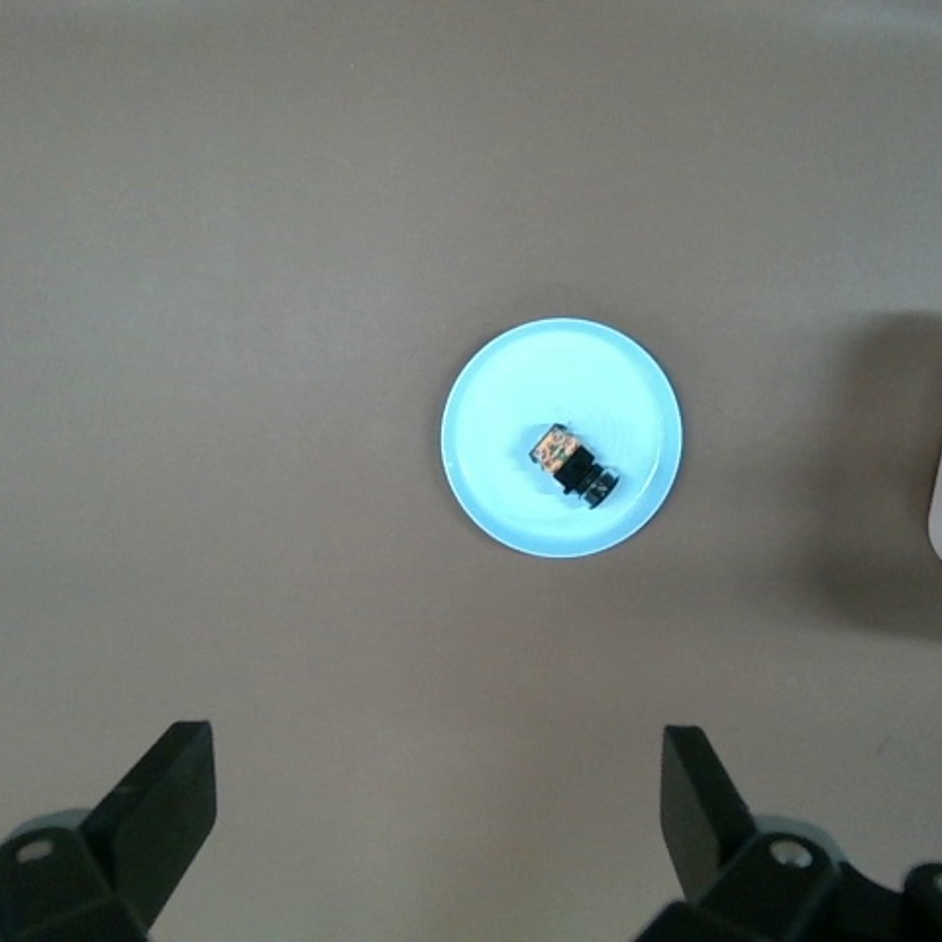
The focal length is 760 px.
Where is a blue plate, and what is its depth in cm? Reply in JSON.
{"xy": [568, 371], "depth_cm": 59.4}
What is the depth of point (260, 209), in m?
0.59
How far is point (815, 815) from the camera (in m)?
0.64
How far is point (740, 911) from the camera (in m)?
0.09
